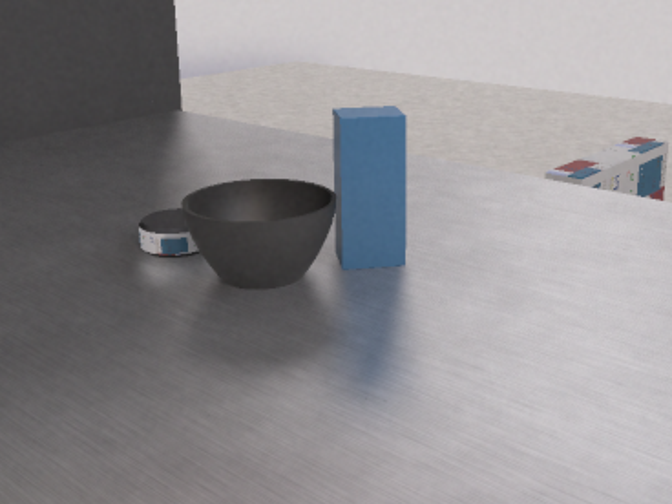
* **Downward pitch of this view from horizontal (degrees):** 20
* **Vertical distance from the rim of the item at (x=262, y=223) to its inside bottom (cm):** 8.1
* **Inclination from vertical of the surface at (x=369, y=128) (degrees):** 0
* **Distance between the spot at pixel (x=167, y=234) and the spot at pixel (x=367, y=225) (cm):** 23.0
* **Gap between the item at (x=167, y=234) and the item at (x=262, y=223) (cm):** 3.2
